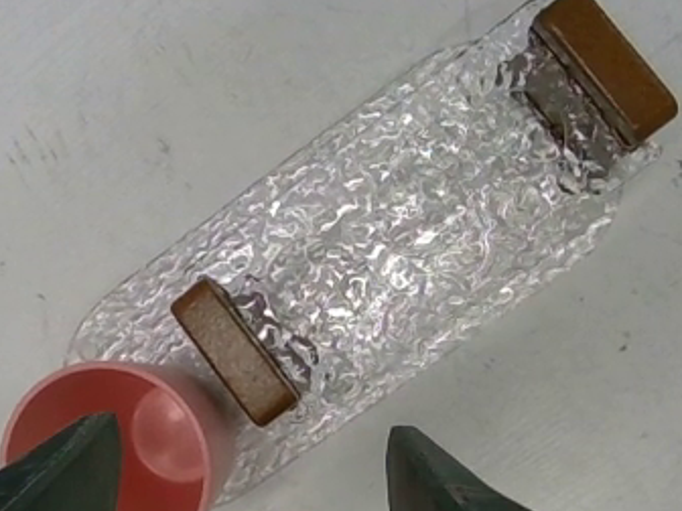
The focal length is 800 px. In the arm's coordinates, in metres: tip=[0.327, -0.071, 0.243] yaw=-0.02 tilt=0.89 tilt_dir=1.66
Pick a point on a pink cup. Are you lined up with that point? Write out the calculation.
Pink cup: at (179, 445)
Where the gripper would land if it went straight down: (339, 383)
Gap right in the image ≈ -0.076 m
Gap up in the image ≈ -0.031 m
Image right, in the arm's axes = (cos(yaw), sin(yaw)) = (cos(-0.02), sin(-0.02)) = (1.000, -0.020)
Image up, in the arm's axes = (-sin(yaw), cos(yaw)) = (0.020, 1.000)
Move = gap right · image right + gap up · image up = -0.076 · (1.000, -0.020) + (-0.031) · (0.020, 1.000) = (-0.077, -0.029) m
New position = tip + move = (0.327, -0.071) + (-0.077, -0.029) = (0.250, -0.100) m
Length of the move = √((-0.077)² + (-0.029)²) = 0.082 m
Lined up (within 0.02 m)? 0.082 ≥ 0.02, so no
